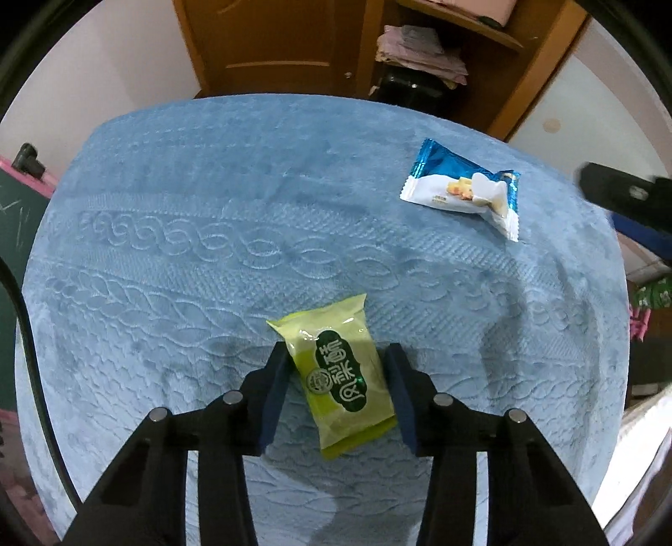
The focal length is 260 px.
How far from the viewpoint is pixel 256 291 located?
4.22 inches

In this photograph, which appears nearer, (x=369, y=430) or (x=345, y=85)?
(x=369, y=430)

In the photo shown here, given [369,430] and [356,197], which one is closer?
[369,430]

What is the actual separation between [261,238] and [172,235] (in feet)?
0.16

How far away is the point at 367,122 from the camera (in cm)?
13.9

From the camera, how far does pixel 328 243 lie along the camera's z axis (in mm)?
115

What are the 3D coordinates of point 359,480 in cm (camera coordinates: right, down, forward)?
(1.1, 8.4, 8.8)

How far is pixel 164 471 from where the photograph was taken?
4.4 cm

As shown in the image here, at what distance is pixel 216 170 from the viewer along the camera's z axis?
0.12m

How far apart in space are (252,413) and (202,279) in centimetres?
6.5

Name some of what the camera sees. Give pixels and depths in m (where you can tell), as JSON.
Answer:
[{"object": "blue-and-white snack packet", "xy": [462, 189]}, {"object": "blue towel-covered table", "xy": [210, 252], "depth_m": 0.111}, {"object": "green snack packet", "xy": [342, 370], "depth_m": 0.107}]

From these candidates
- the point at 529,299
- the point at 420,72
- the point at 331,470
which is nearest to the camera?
the point at 331,470

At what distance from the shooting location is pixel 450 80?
55.7 cm

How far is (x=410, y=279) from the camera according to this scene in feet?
0.37

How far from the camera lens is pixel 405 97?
2.092 feet

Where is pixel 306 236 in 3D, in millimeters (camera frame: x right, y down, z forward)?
(-12, -22, 115)

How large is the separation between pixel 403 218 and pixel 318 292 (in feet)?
0.18

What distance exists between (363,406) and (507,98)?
0.67 metres
